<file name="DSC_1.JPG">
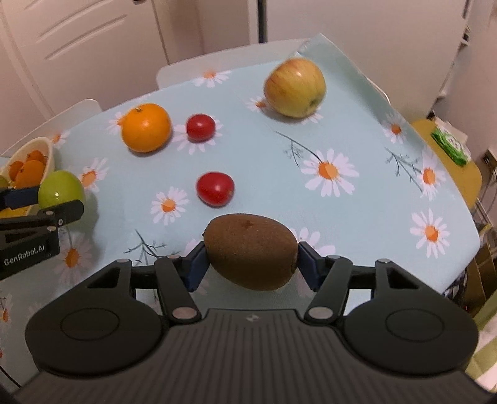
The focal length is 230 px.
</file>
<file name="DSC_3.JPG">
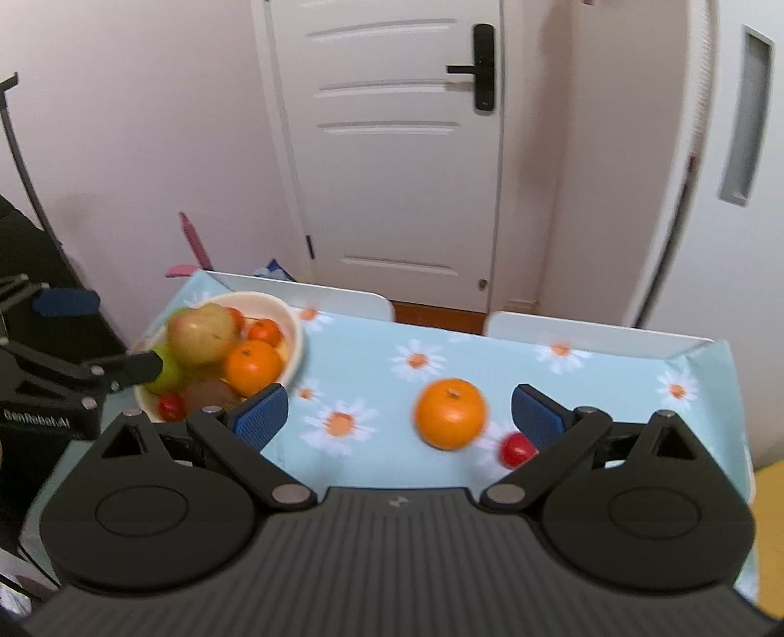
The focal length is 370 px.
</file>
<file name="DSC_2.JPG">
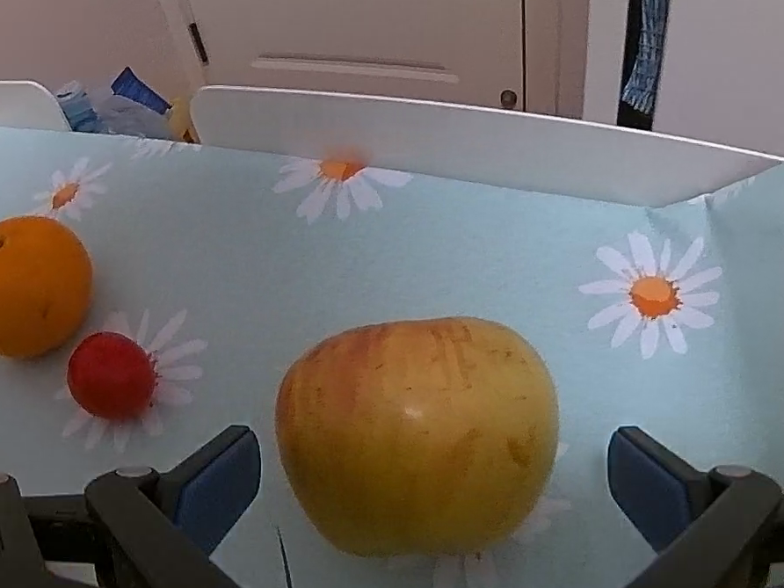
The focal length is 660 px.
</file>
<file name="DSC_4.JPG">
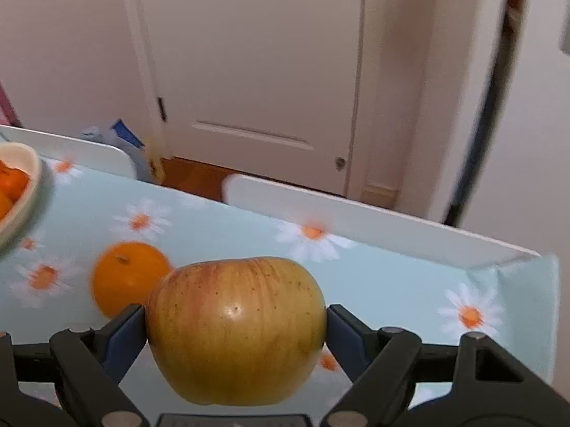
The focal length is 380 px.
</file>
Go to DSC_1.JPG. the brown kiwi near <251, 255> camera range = 12 cm.
